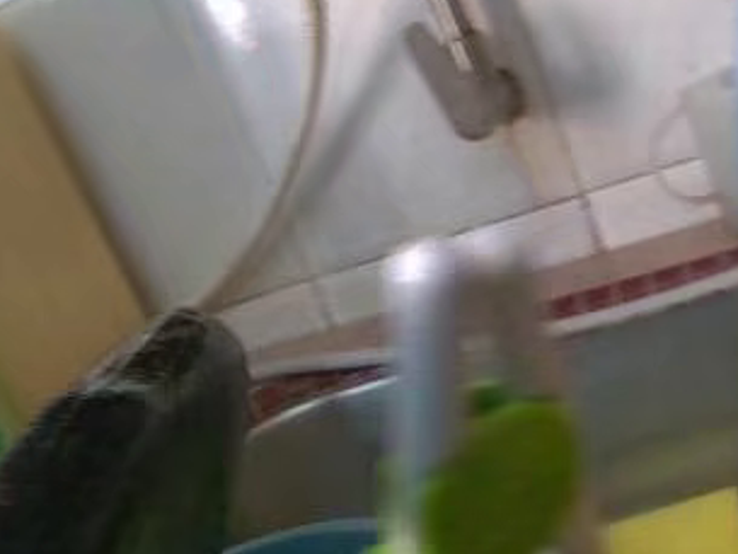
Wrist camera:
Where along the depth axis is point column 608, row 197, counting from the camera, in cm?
56.7 cm
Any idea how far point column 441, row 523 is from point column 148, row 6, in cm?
58.0 cm
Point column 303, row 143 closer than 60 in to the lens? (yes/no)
Yes
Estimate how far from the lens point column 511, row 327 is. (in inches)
4.2 in
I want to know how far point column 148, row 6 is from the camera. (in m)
0.629 m
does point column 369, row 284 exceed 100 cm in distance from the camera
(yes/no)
No
